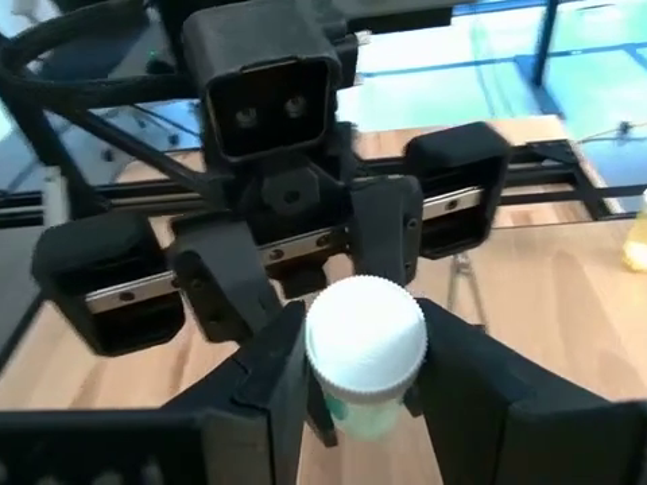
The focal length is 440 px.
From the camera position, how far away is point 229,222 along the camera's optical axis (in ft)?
0.490

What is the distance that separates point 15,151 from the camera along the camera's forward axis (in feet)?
8.799

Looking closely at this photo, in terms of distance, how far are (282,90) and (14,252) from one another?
89.28 inches

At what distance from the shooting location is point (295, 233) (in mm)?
162

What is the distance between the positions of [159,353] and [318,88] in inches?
17.24

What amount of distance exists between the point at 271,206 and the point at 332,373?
0.084 metres

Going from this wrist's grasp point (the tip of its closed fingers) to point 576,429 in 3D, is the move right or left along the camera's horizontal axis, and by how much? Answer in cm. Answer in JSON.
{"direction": "right", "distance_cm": 1.7}

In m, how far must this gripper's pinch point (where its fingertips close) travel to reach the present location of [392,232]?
0.047

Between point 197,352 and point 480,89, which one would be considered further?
point 480,89

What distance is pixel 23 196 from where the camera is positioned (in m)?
0.734

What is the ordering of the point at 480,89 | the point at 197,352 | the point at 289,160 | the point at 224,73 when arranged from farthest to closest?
1. the point at 480,89
2. the point at 197,352
3. the point at 289,160
4. the point at 224,73

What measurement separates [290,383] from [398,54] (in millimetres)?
3141

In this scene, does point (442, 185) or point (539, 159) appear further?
point (539, 159)

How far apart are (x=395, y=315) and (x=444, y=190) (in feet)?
0.356

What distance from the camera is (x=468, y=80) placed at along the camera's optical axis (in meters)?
2.545

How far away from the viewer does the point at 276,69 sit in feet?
0.440

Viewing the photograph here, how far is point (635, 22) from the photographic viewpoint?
2743 mm

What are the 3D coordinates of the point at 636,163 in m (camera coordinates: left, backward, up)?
(-1.344, -1.856, 0.339)

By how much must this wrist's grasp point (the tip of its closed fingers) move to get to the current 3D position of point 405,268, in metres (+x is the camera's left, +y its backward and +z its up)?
(-0.017, -0.039, 0.010)

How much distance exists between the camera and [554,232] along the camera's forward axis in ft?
1.163

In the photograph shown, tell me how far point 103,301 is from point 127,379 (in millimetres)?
369

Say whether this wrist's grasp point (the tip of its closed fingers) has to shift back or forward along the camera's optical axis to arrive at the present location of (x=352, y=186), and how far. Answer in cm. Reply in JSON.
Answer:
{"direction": "forward", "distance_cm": 4.8}

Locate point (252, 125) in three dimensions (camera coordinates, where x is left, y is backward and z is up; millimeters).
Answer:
(24, -148, 40)

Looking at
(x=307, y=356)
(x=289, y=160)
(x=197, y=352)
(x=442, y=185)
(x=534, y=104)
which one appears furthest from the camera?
(x=534, y=104)

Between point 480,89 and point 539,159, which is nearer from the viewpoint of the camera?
point 539,159

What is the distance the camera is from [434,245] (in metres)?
0.198

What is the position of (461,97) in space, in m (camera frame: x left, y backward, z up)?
(-0.766, -2.411, 0.804)
